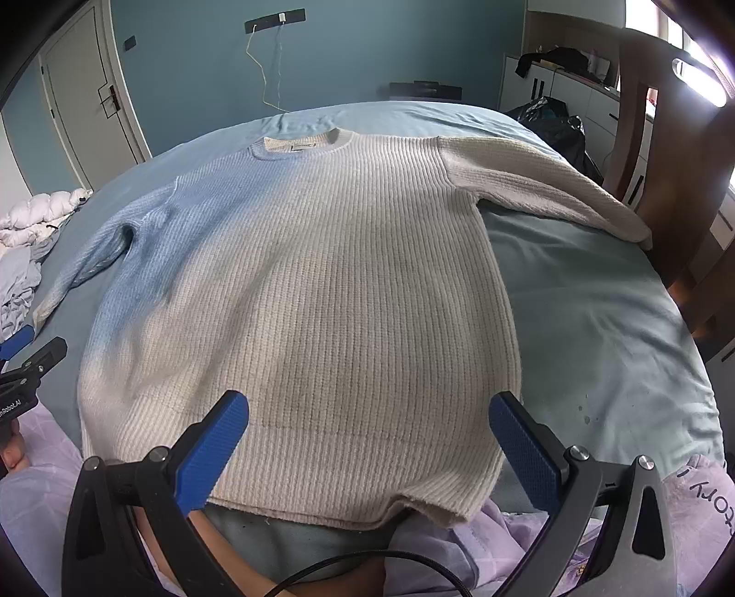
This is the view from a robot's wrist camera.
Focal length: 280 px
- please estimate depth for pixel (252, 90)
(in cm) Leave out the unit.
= 113.2
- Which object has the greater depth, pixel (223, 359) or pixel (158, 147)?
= pixel (158, 147)
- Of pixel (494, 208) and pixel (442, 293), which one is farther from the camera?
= pixel (494, 208)
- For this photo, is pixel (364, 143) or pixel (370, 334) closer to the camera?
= pixel (370, 334)
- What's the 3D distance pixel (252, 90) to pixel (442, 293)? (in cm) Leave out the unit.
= 167.9
